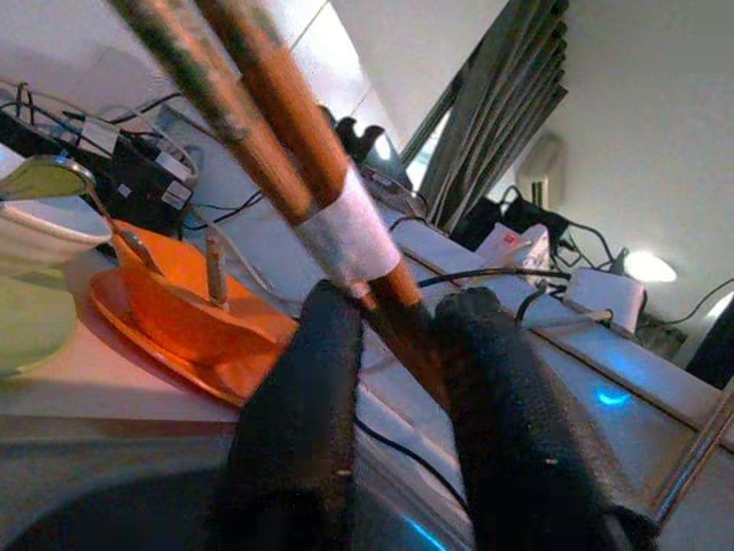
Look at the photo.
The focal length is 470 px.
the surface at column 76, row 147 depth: 59.0 centimeters.
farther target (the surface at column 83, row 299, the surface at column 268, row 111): The surface at column 83, row 299.
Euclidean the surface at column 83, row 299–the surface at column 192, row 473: 17.4 centimeters.
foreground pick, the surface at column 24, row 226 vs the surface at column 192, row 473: The surface at column 24, row 226.
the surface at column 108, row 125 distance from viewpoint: 63.8 centimeters.
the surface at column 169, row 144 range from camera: 76.0 centimeters.
